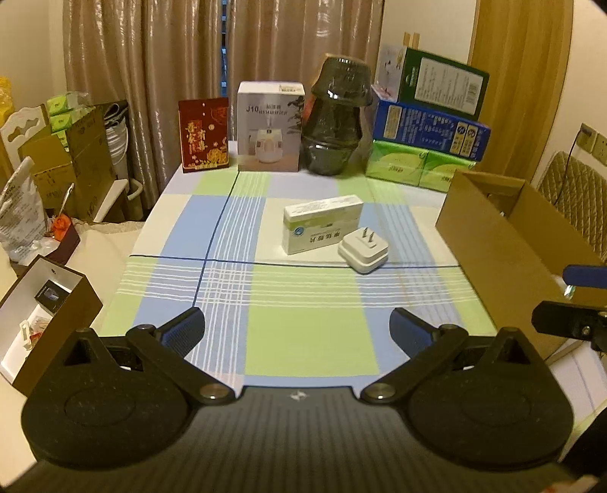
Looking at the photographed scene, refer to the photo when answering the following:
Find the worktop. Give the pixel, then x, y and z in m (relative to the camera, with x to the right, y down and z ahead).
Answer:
[311,341], at (0.015, 0.112, 0.305)

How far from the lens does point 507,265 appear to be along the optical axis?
0.998 feet

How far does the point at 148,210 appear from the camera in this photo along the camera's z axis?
1.556 meters

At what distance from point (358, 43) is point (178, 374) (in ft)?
5.139

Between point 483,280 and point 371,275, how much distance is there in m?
0.176

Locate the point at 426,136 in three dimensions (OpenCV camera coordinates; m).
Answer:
(0.274, -0.223, 0.530)

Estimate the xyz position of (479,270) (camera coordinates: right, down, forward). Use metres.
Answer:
(0.275, 0.045, 0.365)

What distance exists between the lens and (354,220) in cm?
41.8

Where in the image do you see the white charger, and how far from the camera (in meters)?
(364, 251), 0.388 meters

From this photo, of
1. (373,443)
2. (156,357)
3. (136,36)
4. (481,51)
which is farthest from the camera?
(136,36)

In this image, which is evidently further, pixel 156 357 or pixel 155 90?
pixel 155 90

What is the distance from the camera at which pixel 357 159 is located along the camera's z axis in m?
0.676

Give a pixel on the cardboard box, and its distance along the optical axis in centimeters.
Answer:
(493, 242), 33.2 centimeters

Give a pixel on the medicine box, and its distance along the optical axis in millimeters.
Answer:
(323,224), 396 millimeters

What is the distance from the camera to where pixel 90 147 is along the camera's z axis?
2.835 feet

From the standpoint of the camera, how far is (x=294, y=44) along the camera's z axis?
1.181 m

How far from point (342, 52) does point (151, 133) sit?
3.668 feet

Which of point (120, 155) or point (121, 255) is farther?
point (120, 155)

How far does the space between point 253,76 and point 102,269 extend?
117.9 centimetres

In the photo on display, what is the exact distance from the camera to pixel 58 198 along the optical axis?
0.760 m

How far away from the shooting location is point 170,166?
1.482m
